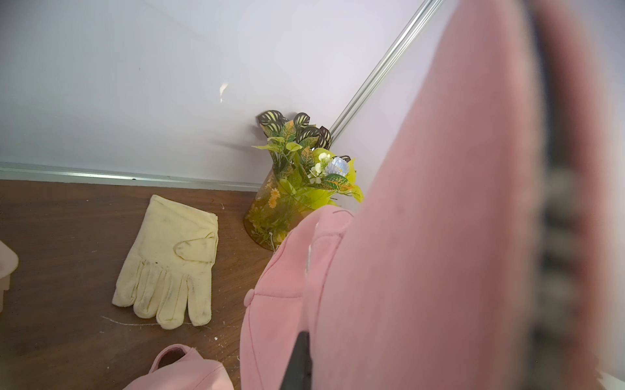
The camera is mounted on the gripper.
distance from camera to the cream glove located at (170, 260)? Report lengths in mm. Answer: 381 millimeters
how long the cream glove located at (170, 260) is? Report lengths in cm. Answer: 22.5 centimeters
